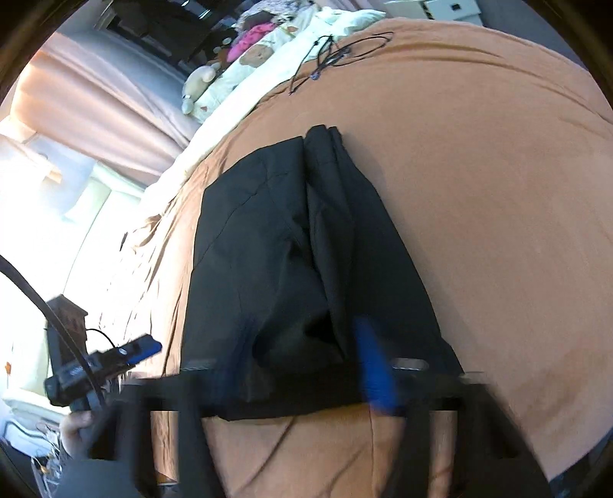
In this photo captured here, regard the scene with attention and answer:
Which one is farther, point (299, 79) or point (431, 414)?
point (299, 79)

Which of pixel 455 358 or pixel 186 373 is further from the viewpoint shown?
pixel 455 358

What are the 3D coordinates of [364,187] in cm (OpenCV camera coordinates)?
(5.7, -6.7, 21.0)

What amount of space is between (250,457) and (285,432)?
67 millimetres

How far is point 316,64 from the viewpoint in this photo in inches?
20.83

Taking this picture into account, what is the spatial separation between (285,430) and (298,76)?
79.7cm

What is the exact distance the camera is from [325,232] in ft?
0.562

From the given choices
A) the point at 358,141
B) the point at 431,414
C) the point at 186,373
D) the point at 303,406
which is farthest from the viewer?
the point at 358,141

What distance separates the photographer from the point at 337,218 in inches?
7.14

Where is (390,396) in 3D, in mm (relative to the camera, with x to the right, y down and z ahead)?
(27, 43, 64)

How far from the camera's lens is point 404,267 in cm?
16.3

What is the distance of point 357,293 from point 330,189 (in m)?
0.097

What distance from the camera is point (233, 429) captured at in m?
0.215

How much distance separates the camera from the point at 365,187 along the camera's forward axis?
209 millimetres

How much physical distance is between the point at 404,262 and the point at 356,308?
0.050m

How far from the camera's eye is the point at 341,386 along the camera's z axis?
0.146 meters

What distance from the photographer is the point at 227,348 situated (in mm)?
88
